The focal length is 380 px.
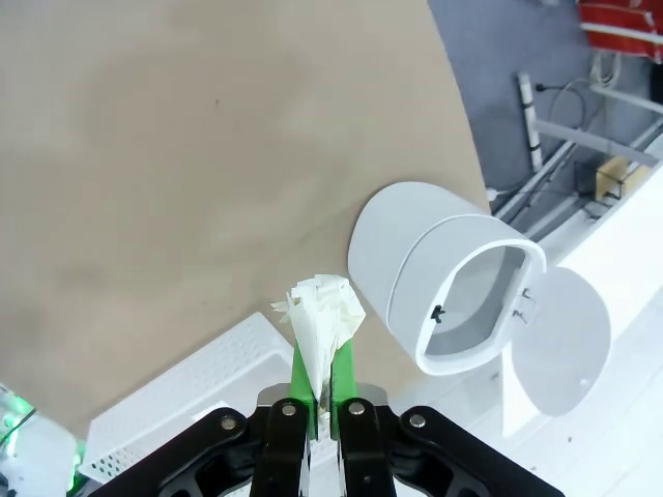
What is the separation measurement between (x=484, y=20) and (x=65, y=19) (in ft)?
4.939

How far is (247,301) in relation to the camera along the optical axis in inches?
14.34

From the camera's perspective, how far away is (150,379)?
367mm

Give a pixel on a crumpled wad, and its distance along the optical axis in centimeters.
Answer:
(323, 312), 12.8 centimeters

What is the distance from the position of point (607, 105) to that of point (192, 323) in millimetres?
2414

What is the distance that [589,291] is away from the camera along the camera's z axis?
23.4cm

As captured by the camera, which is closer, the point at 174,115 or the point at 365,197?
the point at 174,115

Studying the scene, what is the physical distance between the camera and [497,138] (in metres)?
1.497

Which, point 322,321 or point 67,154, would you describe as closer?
point 322,321

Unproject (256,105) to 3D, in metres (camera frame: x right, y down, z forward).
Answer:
(-0.059, -0.121, 0.276)

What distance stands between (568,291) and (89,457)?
0.497 metres

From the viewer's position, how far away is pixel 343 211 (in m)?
0.354

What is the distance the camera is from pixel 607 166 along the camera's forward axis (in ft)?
5.579

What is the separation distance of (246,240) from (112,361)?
0.196 metres

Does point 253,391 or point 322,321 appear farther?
point 253,391

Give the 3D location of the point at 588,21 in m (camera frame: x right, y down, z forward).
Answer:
(1.292, -1.195, 1.283)

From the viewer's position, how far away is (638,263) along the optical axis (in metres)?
0.744

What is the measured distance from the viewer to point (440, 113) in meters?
0.339
